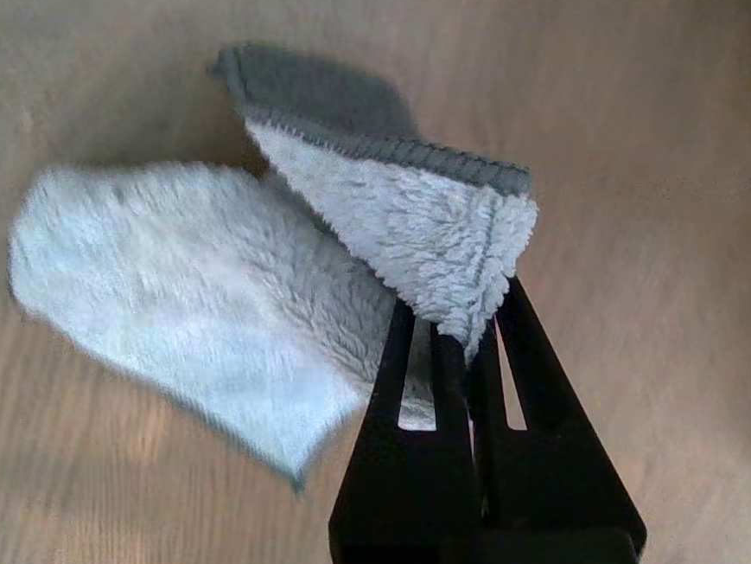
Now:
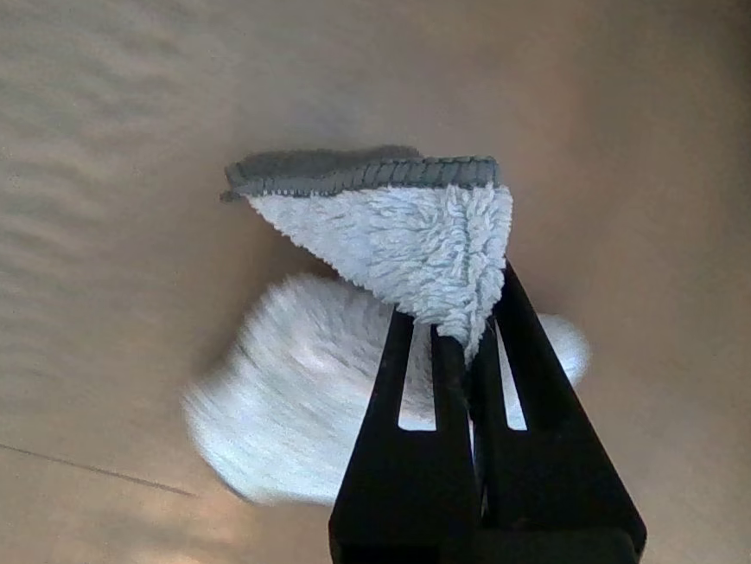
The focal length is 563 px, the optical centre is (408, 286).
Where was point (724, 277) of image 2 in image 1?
[681, 76]
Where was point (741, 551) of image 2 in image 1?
[695, 371]
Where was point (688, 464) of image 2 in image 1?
[641, 285]
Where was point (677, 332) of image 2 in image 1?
[629, 141]
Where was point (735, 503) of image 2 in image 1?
[691, 322]
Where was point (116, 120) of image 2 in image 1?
out of view
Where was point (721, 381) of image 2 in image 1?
[676, 194]
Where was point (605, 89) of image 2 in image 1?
out of view
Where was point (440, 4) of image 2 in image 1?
out of view
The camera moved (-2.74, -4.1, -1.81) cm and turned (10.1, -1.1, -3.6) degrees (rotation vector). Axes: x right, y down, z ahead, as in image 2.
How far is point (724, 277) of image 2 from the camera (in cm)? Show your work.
In image 1: (681, 76)
Lens distortion: small
Corrected for the turn = (681, 76) rotated by (-10.1, 1.1, 3.6) degrees = (691, 199)
Shift in y = 199 - 277 = -78 px
Pixels from centre = 199 - 286 = -87 px
Depth = (focal length * move down - pixels from centre * move ahead) / shift = (563 * (-4.1) - (-87) * (-1.81)) / (-78) = (-2308.3 - 157.47) / (-78) = -2465.77 / (-78) = 31.6 cm
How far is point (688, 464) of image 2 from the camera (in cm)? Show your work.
In image 1: (641, 285)
Lens distortion: small
Corrected for the turn = (641, 285) rotated by (-10.1, 1.1, 3.6) degrees = (654, 401)
Shift in y = 401 - 464 = -63 px
Pixels from centre = 401 - 286 = 115 px
Depth = (focal length * move down - pixels from centre * move ahead) / shift = (563 * (-4.1) - 115 * (-1.81)) / (-63) = (-2308.3 - (-208.15)) / (-63) = -2100.15 / (-63) = 33.3 cm
